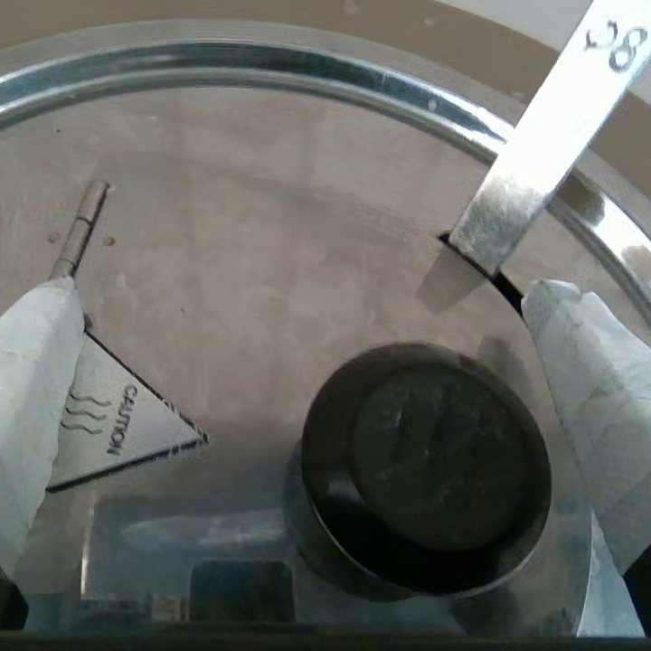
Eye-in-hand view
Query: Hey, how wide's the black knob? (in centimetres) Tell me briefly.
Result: Close to 4.4 cm.
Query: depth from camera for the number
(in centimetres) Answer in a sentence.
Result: I'd estimate 11.5 cm.
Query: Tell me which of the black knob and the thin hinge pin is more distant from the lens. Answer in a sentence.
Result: The thin hinge pin is further.
